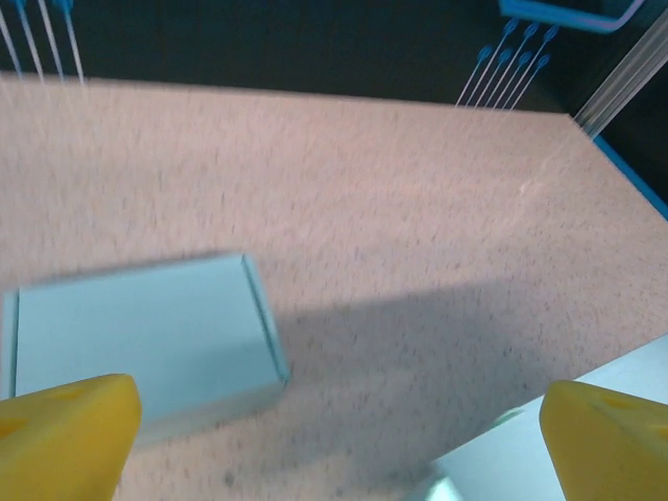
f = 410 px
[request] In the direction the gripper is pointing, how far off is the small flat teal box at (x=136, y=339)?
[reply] Around 128 mm.
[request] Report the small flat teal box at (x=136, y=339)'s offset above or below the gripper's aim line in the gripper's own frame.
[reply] 90 mm down.
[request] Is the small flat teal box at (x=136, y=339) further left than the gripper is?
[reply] Yes.
